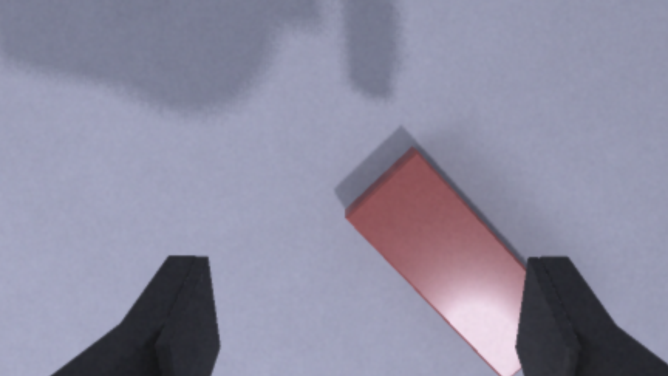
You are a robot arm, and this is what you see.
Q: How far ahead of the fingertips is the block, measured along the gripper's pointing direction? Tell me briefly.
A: The block: 9 centimetres.
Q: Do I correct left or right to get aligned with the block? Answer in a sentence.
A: That's right.
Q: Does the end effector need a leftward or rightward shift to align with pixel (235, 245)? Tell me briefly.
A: Going by the photo, left.
